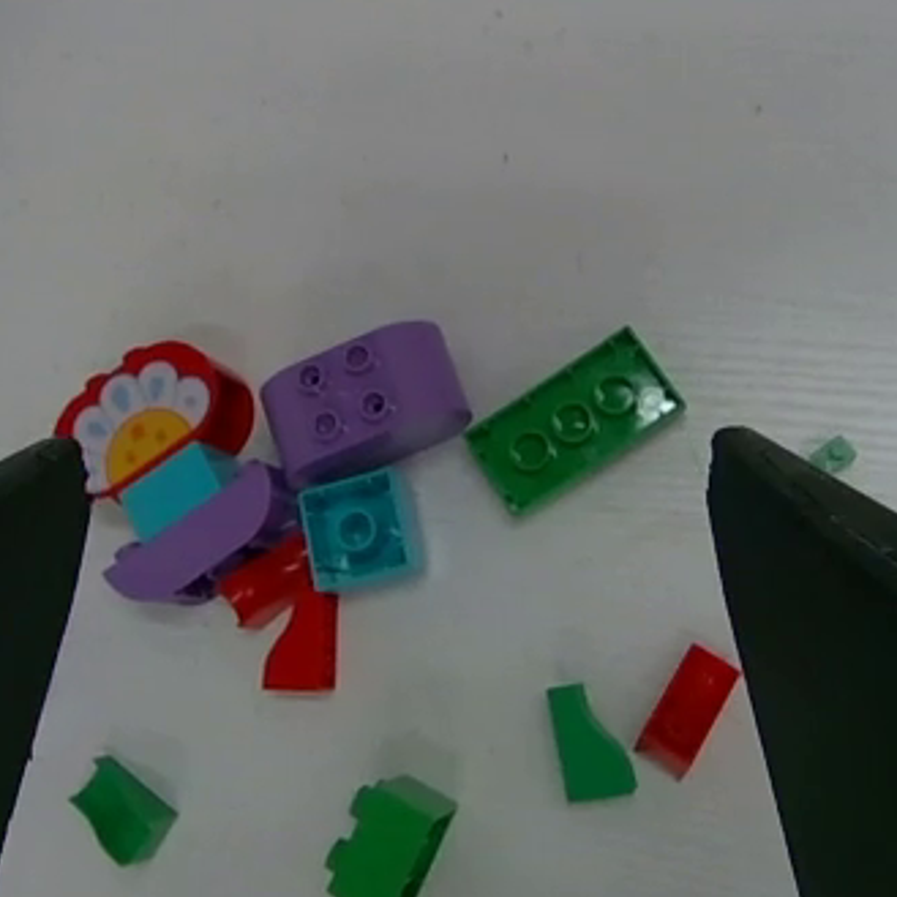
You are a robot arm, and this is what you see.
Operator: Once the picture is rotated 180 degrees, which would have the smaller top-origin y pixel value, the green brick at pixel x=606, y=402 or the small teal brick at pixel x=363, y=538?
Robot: the small teal brick
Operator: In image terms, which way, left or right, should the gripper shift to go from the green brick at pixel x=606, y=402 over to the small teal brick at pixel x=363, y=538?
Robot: left
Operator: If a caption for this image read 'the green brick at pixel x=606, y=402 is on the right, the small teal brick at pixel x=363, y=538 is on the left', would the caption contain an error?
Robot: no
